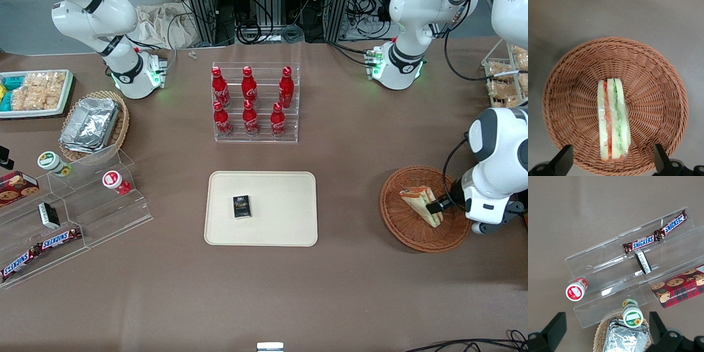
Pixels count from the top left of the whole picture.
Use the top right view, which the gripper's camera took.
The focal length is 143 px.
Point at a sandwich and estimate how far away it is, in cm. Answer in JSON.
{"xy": [612, 117], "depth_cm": 24.7}
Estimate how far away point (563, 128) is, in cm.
31.5
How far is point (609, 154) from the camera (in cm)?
22.2
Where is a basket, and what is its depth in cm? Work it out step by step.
Position in the image: (658, 95)
Endpoints: (542, 106), (688, 106)
Size in pixels = 688 - 542 = 146 px
True size ≈ 28.8 cm
Distance = focal length * true size / size in pixels = 143 * 28.8 / 146 = 28.2 cm
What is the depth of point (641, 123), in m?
0.327
